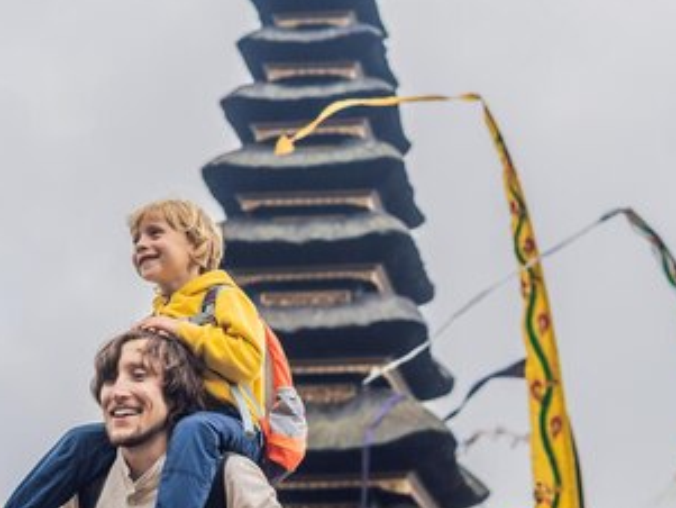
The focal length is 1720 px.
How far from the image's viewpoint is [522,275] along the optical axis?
21.4 meters

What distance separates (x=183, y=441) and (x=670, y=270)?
1688 centimetres

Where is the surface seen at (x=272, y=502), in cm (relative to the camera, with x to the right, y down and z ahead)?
(-16, 60, 415)

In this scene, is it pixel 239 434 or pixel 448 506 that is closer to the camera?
pixel 239 434

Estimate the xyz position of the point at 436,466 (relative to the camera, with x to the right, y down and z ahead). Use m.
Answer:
(1.69, 3.63, 29.27)

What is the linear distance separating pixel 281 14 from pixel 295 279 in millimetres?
7156

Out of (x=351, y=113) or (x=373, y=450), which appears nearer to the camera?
(x=373, y=450)

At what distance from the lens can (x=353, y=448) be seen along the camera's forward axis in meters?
27.1

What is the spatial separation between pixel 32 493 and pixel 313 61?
30589 millimetres

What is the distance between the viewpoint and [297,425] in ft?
15.4

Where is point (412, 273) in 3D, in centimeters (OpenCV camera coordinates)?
(141, 36, 3267)

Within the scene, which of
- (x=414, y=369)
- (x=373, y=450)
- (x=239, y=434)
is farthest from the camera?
(x=414, y=369)

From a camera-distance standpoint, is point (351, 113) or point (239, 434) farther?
point (351, 113)

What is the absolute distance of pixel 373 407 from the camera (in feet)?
94.1

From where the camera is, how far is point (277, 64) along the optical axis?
34.5 metres

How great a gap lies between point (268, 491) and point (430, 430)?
2366cm

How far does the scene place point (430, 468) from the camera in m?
29.1

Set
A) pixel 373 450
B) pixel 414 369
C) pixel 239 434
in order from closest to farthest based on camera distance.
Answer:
pixel 239 434, pixel 373 450, pixel 414 369

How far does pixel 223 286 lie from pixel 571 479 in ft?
53.6

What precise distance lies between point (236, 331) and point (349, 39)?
99.2 ft

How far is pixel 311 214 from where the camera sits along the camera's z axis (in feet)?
104

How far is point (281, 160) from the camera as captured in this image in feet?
104

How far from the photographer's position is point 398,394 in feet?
98.8
